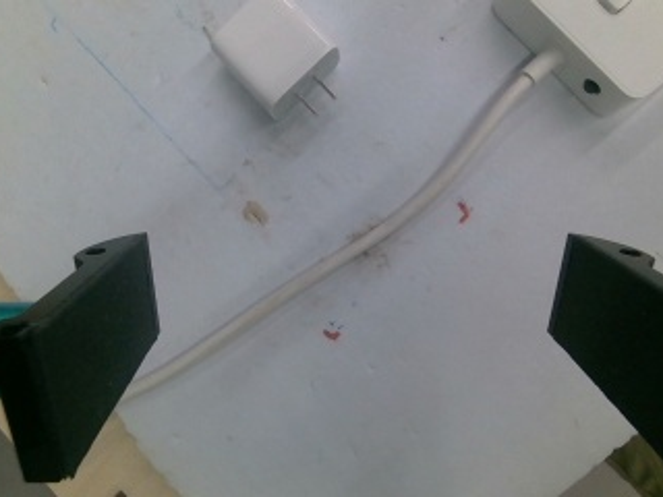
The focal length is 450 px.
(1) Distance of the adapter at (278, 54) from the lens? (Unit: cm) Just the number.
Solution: 22.1
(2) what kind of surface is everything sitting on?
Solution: A scuffed, whitish flat board or tabletop
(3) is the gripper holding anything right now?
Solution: No, nothing
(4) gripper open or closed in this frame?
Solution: The gripper is open, with its two jaws wide apart.
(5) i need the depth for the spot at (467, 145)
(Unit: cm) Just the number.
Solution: 23.1
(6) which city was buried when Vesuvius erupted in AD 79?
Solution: Pompeii was buried by the eruption, along with nearby towns such as Herculaneum.
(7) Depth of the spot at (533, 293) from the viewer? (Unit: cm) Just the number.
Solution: 23.7
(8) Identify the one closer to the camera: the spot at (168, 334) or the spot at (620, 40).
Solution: spot at (620, 40)
